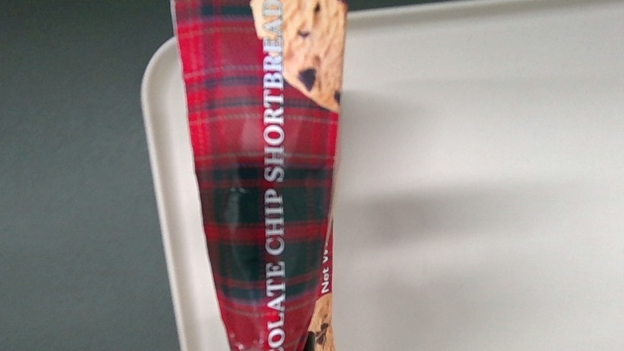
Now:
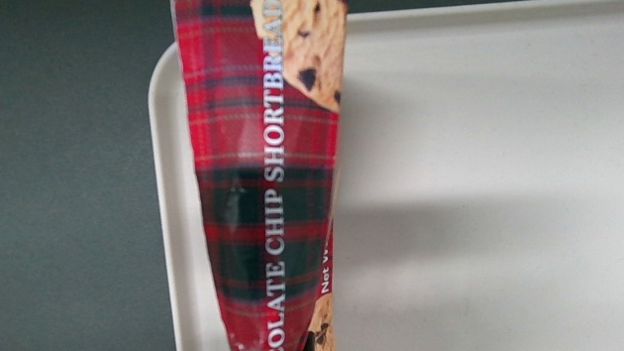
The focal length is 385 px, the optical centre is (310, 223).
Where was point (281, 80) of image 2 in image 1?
moved
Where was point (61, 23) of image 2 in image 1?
[64, 28]
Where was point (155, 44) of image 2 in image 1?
[150, 47]
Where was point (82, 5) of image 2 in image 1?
[83, 11]
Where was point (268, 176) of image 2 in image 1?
moved
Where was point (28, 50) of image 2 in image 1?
[33, 52]
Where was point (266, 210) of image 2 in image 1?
moved
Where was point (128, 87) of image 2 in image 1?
[126, 87]
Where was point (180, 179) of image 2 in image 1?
[174, 171]
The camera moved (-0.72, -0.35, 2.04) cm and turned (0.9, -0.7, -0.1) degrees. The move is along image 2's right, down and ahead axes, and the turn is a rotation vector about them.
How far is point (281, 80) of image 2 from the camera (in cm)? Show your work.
Same point in image 1: it moved, so can't triangulate
Depth ≈ 6.7 cm
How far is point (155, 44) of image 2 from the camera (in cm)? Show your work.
Same point in image 1: (150, 47)
Lens distortion: small
Corrected for the turn = (150, 47) rotated by (-0.9, 0.7, 0.1) degrees = (157, 55)
Parallax in y = 55 - 44 = 11 px
Pixels from centre = 55 - 223 = -168 px
Depth = (focal length * move down - pixels from centre * move ahead) / parallax = (385 * (-0.35) - (-168) * 2.04) / 11 = (-134.75 - (-342.72)) / 11 = 207.97 / 11 = 18.9 cm
